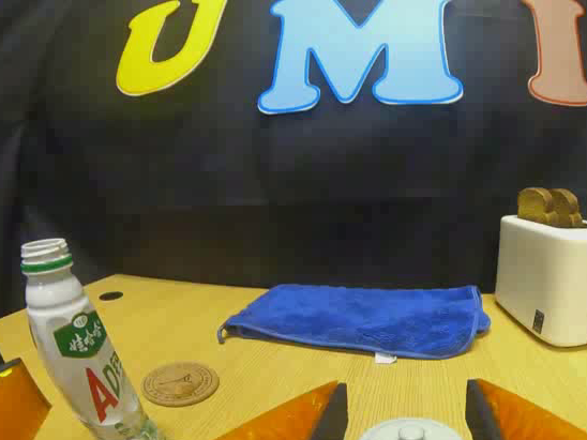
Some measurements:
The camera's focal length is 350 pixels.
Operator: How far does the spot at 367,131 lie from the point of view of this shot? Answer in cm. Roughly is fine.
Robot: approximately 58 centimetres
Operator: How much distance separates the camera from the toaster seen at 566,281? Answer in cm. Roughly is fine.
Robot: approximately 29 centimetres
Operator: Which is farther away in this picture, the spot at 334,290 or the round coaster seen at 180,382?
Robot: the spot at 334,290
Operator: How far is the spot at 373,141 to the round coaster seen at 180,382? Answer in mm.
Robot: approximately 513 millimetres
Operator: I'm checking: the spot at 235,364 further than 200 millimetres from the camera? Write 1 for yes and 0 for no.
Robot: 1
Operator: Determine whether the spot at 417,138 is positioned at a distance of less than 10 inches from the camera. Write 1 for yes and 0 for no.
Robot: 0
